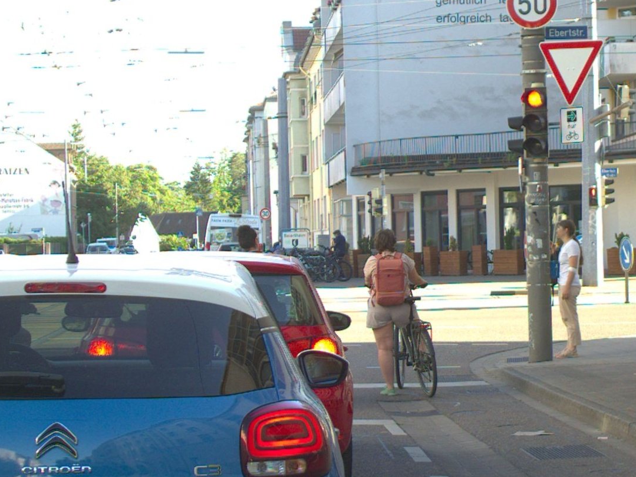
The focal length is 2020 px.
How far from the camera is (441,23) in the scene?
243 ft

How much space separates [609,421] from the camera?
1642 centimetres

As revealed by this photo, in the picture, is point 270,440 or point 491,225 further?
point 491,225

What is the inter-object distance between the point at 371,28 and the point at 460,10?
333 centimetres

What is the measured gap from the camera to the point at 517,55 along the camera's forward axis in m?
74.2

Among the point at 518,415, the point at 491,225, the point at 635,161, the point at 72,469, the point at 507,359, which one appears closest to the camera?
the point at 72,469

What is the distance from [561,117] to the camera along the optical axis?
7426 cm

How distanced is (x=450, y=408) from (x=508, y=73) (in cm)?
5600

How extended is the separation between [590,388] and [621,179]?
40326mm

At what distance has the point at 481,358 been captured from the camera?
83.0 feet

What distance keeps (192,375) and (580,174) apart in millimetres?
63470

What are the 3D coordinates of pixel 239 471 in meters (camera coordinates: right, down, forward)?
(-0.22, 0.65, 5.71)

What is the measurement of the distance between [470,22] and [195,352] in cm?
6891

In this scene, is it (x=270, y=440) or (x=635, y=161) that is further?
(x=635, y=161)

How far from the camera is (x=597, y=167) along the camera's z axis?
223 ft

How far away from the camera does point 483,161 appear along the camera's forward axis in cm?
6731

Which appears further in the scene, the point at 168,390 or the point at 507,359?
the point at 507,359

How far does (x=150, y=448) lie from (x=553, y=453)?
936 centimetres

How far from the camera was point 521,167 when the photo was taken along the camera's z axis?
219ft

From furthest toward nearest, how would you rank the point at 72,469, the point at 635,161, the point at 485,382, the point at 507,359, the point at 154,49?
the point at 635,161 → the point at 154,49 → the point at 507,359 → the point at 485,382 → the point at 72,469

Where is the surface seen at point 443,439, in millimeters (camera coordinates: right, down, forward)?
(1004, 1603, 16156)

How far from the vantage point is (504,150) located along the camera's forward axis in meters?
74.1

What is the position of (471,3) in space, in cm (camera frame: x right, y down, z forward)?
(565, -853, 7406)
